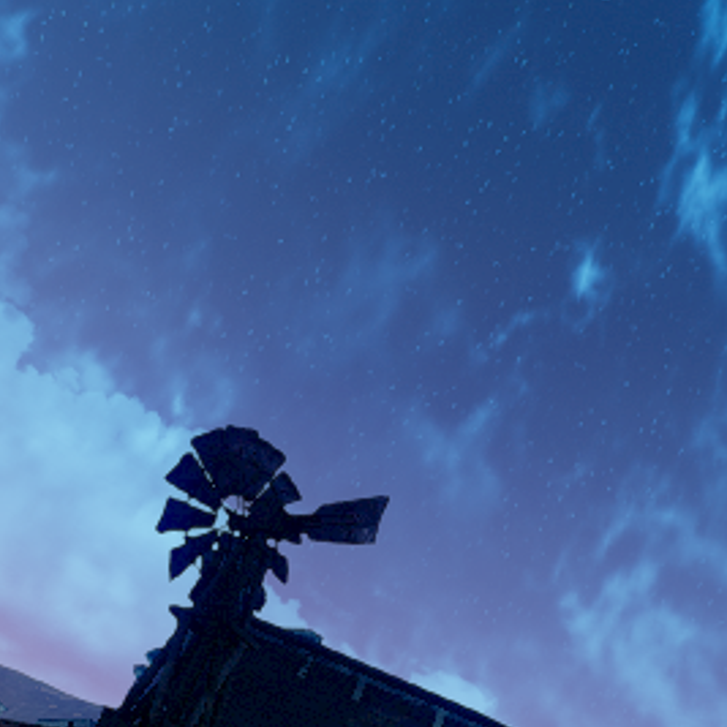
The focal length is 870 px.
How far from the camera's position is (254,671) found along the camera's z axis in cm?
1575

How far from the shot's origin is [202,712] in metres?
10.2

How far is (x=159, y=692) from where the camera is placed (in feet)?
33.1

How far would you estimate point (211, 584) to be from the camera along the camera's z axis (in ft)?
37.6

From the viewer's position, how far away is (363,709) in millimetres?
15630

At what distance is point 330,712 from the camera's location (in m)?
15.5

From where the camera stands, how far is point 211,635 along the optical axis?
10.6m

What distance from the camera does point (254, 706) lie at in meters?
15.3

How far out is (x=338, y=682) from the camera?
52.0 feet
